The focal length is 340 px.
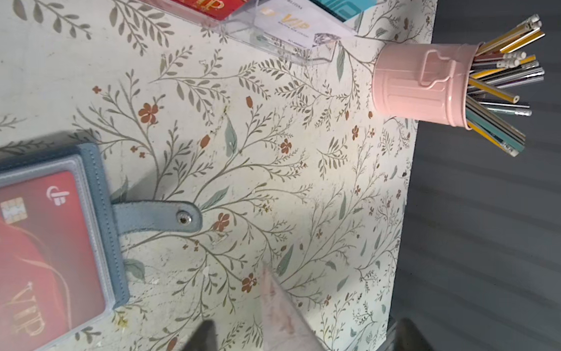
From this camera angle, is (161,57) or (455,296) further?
(455,296)

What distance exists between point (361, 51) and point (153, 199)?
10.98 inches

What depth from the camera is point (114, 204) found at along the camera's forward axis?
220mm

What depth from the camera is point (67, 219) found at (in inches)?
7.49

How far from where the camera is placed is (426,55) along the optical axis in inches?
14.59

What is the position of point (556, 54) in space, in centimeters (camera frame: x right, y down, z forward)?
(42.2, -17.3, 47.3)

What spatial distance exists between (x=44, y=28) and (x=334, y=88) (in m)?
0.263

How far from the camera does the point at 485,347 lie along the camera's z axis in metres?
0.594

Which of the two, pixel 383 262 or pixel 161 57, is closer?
pixel 161 57

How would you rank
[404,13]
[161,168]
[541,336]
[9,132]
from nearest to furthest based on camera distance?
[9,132] < [161,168] < [404,13] < [541,336]

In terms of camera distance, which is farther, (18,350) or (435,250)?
(435,250)

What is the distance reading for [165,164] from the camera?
241mm

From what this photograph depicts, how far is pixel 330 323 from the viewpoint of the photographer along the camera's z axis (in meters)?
0.479

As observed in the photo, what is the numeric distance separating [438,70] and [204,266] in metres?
0.307

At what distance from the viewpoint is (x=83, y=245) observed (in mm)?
200

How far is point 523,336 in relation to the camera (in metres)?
0.550

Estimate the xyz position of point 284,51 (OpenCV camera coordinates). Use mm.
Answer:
(5, -104, 294)

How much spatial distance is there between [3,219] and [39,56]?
76 millimetres

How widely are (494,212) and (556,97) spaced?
0.197m

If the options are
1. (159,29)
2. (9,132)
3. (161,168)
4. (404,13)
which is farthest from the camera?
(404,13)

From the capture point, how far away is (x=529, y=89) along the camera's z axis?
1.646ft

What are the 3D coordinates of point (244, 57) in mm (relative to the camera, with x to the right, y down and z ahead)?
(-28, -89, 266)

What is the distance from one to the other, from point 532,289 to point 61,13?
0.679 m
